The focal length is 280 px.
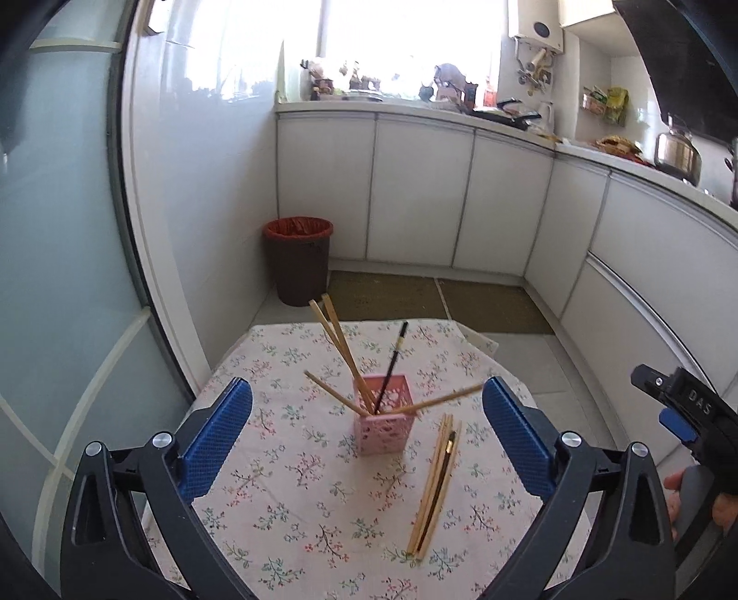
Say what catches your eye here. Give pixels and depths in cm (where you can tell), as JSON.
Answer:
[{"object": "floral tablecloth", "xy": [295, 498], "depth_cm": 29.8}, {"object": "pink perforated holder", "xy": [384, 413]}, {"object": "glass door", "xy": [55, 276]}, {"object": "red liner", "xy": [300, 226], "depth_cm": 111.5}]

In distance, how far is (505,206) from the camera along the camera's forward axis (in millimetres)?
1101

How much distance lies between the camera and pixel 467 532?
262 mm

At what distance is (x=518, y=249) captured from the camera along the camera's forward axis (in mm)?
1214

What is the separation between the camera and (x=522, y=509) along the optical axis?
279 millimetres

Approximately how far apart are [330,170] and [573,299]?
108.3cm

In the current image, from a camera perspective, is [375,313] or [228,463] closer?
[228,463]

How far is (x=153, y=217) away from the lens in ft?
0.95

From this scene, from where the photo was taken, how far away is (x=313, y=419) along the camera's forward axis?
41.0cm

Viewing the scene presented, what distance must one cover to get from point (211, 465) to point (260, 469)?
0.33 m

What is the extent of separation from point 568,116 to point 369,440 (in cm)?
180.4

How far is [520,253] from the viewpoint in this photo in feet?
4.02

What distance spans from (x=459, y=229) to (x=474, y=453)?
100.5 cm

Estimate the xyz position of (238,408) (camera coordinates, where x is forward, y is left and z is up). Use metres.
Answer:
(0.096, 0.050, -0.041)

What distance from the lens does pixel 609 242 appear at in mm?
681

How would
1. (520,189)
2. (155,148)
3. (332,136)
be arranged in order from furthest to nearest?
(520,189) > (332,136) > (155,148)

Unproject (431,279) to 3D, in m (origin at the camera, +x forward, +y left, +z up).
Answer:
(1.332, -0.297, 0.107)

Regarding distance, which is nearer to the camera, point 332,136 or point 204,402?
point 204,402
